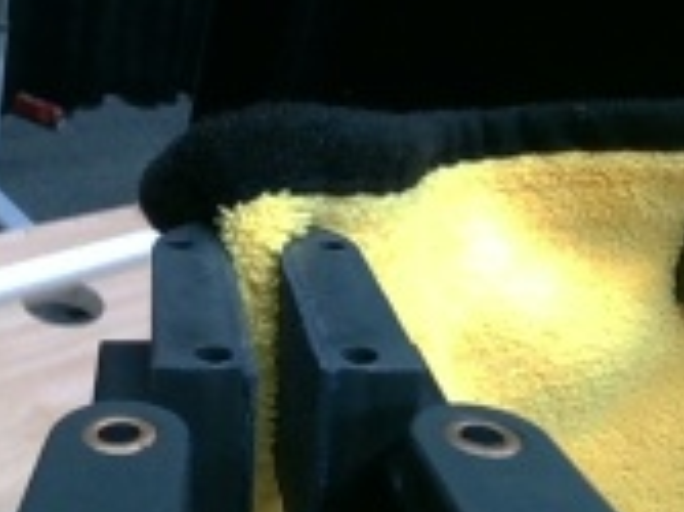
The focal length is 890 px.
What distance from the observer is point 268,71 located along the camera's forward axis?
5.450 ft

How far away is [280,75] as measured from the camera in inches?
64.86

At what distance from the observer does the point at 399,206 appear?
0.446 feet

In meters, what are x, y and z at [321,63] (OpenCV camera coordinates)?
(-0.044, -0.354, 1.651)

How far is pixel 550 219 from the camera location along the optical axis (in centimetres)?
17.5

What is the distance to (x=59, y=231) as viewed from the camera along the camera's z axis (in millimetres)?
580

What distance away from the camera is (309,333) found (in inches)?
3.27

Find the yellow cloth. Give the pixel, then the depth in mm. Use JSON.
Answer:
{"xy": [542, 309], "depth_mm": 169}

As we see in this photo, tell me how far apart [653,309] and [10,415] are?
32.3 centimetres

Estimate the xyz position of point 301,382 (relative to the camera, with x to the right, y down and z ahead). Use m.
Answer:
(-0.004, 0.012, 0.084)

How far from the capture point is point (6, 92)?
2257mm

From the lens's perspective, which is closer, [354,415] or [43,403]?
[354,415]

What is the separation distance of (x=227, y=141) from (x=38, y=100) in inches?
91.87

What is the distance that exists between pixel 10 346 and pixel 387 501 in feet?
1.378

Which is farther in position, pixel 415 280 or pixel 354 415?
pixel 415 280

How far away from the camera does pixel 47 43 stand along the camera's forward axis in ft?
7.541

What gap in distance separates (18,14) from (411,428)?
93.50 inches
